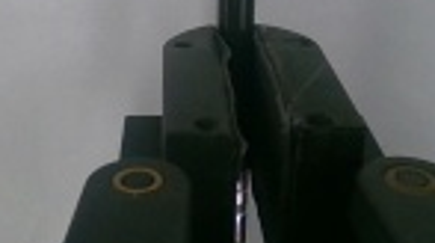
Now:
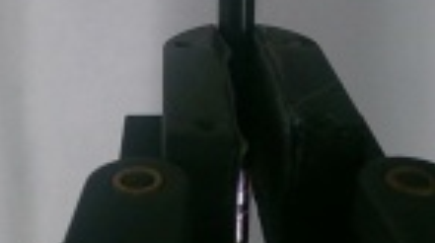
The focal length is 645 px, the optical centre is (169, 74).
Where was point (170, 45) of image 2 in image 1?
on the gripper
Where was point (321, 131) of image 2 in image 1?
on the gripper
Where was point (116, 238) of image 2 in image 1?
on the gripper
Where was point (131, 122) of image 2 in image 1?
on the gripper
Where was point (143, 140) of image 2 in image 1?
on the gripper
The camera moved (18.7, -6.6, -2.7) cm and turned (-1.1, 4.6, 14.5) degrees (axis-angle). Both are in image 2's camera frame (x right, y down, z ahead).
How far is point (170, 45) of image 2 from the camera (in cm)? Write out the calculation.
Same point in image 1: it moves with the camera, so can't triangulate
Estimated depth ≈ 10.3 cm
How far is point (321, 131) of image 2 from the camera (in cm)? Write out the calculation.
Same point in image 1: it moves with the camera, so can't triangulate
Estimated depth ≈ 7.9 cm
